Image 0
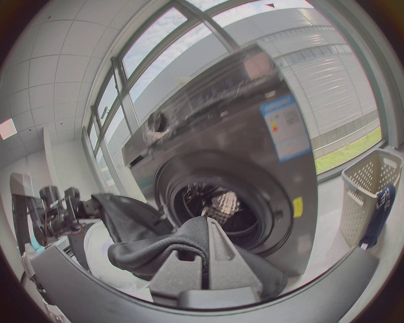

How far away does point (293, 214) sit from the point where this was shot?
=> About 19.3 cm
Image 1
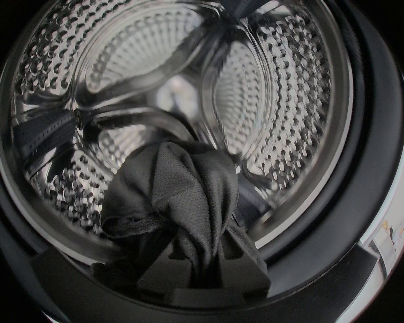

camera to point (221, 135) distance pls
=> About 25.9 cm
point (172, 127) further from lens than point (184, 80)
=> Yes
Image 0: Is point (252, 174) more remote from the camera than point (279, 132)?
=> Yes
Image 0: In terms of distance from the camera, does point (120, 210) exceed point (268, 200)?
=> Yes
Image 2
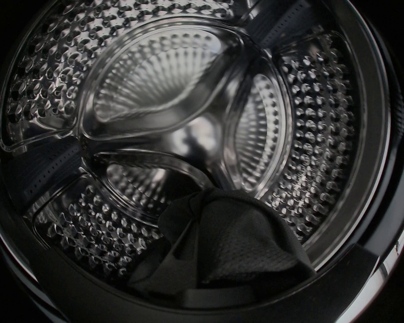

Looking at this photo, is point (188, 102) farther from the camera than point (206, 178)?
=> No
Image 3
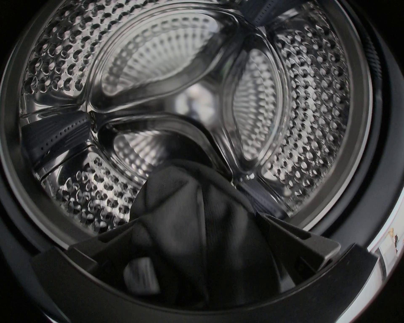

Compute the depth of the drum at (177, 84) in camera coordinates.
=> About 16.5 cm
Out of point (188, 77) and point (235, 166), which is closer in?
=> Point (188, 77)
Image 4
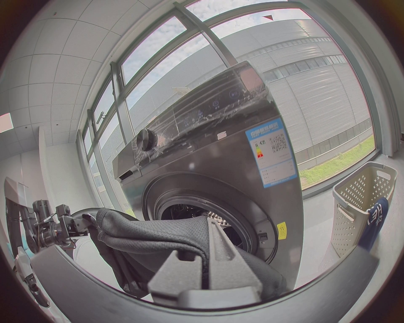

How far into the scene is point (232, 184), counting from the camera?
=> About 21.3 cm
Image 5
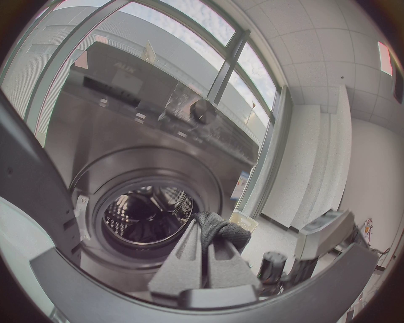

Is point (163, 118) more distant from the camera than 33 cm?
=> No
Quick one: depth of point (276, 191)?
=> About 199.5 cm
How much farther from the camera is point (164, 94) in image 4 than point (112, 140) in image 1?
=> 90.4 cm
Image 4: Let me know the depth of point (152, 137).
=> About 26.1 cm
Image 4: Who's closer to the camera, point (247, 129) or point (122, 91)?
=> Point (247, 129)
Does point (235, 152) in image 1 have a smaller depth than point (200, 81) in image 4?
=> Yes
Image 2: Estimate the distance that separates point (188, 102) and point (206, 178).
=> About 13.8 cm
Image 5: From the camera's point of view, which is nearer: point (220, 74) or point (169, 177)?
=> Point (169, 177)
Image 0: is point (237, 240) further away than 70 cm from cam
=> No
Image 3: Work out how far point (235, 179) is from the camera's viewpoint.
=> About 29.9 cm
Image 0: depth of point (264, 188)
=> About 21.7 cm
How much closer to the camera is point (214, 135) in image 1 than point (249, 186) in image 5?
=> 169.0 cm
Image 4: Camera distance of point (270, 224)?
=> About 19.7 cm
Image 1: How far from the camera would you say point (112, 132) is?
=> About 19.2 cm
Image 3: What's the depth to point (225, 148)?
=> About 25.1 cm
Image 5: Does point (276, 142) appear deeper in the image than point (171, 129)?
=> Yes
